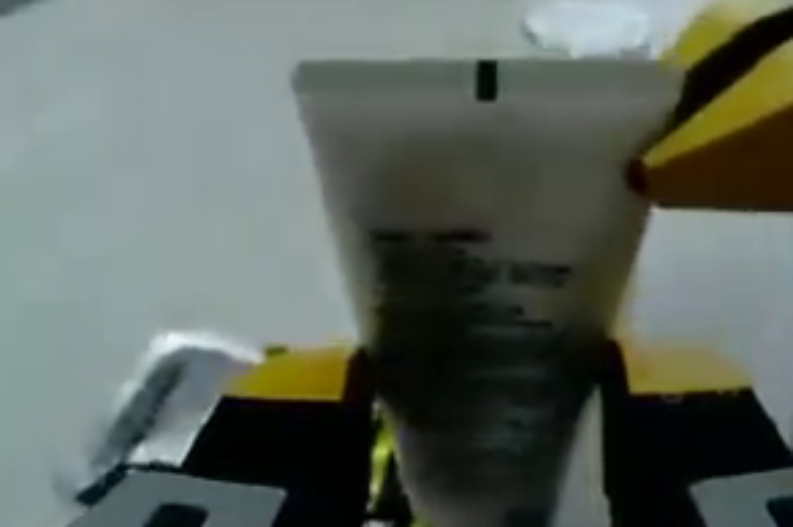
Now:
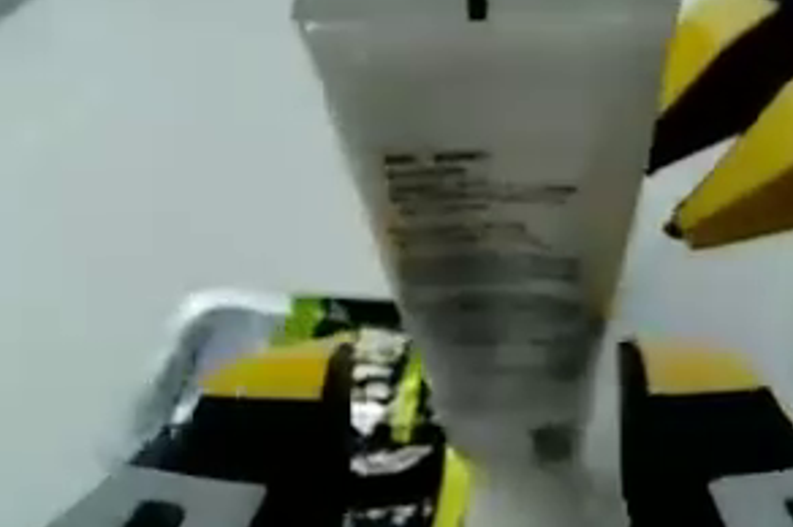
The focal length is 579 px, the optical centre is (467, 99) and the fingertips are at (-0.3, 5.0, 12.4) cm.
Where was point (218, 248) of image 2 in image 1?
[197, 284]
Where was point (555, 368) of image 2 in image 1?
[530, 450]
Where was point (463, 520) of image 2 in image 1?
out of view
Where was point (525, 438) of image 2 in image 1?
[494, 521]
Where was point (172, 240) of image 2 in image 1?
[152, 270]
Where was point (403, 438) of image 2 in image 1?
[369, 509]
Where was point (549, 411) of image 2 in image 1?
[521, 495]
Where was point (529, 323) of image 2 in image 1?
[508, 405]
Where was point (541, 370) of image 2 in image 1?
[516, 453]
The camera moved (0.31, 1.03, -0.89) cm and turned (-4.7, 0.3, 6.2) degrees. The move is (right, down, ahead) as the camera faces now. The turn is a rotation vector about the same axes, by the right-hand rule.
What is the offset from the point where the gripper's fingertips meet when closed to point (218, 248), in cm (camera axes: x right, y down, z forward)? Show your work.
In image 1: (197, 284)
Lens distortion: too large to triangulate
Depth ≈ 29.9 cm
Right of the camera ≈ -14.1 cm
Down from the camera ≈ 8.5 cm
From the fingertips = (right, down, depth) - fingertips = (-14.1, 8.5, 29.9) - (-0.3, 5.0, 12.4) = (-13.8, 3.5, 17.5) cm
Between the fingers? no
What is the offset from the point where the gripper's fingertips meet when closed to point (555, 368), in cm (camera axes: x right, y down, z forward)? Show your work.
In image 1: (530, 450)
Lens distortion: too large to triangulate
Depth ≈ 13.0 cm
Right of the camera ≈ 2.2 cm
Down from the camera ≈ 6.6 cm
From the fingertips = (right, down, depth) - fingertips = (2.2, 6.6, 13.0) - (-0.3, 5.0, 12.4) = (2.5, 1.6, 0.6) cm
Between the fingers? maybe
